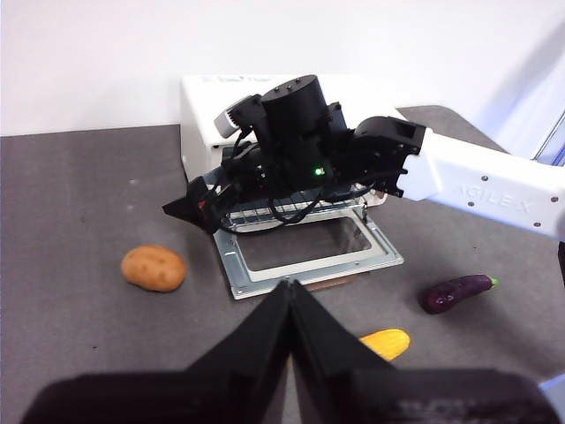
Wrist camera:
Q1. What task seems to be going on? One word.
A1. Cooking

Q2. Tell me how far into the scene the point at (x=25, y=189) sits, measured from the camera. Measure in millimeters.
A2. 708

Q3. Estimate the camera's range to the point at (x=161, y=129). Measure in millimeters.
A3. 907

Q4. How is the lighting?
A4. Bright and fairly even

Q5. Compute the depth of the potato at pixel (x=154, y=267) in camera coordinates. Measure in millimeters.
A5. 569

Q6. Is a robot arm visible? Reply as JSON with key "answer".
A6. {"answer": "yes"}

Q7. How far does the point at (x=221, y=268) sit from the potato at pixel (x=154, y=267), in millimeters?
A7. 115

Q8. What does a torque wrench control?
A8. How tightly a fastener is turned

